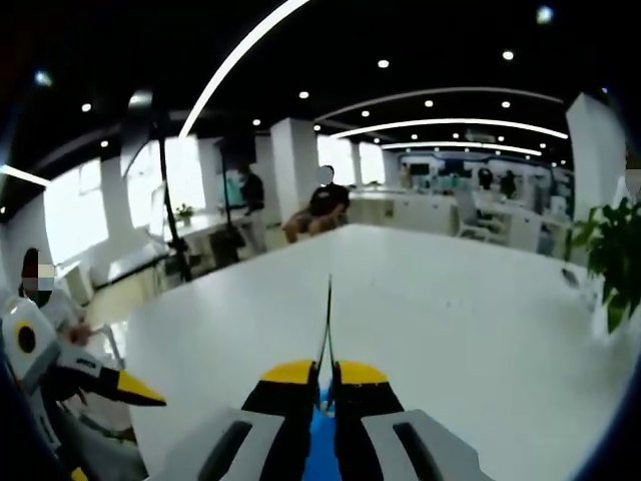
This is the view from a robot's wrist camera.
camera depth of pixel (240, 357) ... 314 millimetres
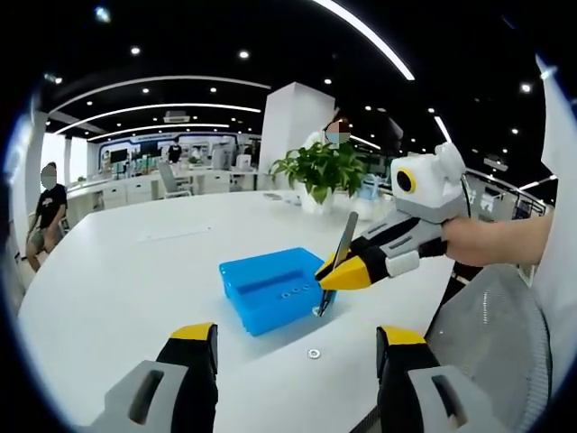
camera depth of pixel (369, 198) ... 776 millimetres
